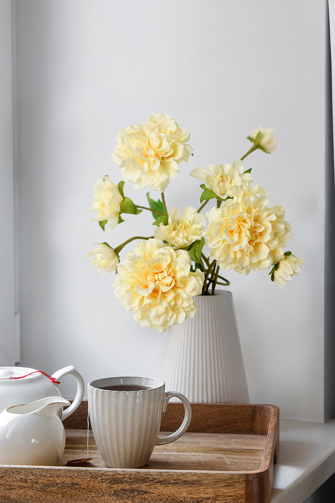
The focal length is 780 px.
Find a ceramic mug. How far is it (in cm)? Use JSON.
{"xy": [131, 418], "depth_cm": 94.7}
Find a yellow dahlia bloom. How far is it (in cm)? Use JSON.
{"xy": [157, 284], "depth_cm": 102.3}
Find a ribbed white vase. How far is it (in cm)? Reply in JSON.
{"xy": [207, 353], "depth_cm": 115.4}
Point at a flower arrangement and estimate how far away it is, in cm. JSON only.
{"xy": [187, 232], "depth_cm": 109.3}
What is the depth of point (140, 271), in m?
1.031
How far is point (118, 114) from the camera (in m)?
1.393
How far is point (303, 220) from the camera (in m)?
1.263
